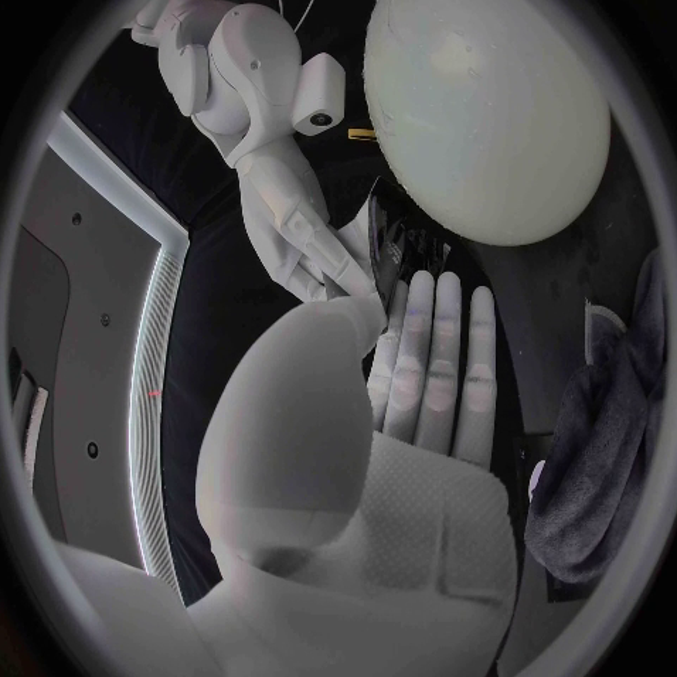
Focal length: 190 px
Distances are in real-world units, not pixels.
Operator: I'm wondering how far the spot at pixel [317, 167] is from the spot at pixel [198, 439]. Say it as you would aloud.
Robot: one hundred eighteen centimetres
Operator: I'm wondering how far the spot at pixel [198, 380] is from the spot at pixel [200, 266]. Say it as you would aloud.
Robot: fifty-eight centimetres
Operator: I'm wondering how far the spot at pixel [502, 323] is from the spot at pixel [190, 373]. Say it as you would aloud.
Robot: one hundred eighteen centimetres
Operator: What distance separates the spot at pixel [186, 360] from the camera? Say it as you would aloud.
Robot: eighty-six centimetres
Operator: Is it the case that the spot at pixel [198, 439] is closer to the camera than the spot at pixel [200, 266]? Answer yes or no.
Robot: yes
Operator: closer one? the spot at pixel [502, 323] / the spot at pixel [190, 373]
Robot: the spot at pixel [502, 323]
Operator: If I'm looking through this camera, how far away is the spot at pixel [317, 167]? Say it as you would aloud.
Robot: eighty centimetres
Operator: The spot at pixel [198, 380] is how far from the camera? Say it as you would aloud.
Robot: seventy-nine centimetres
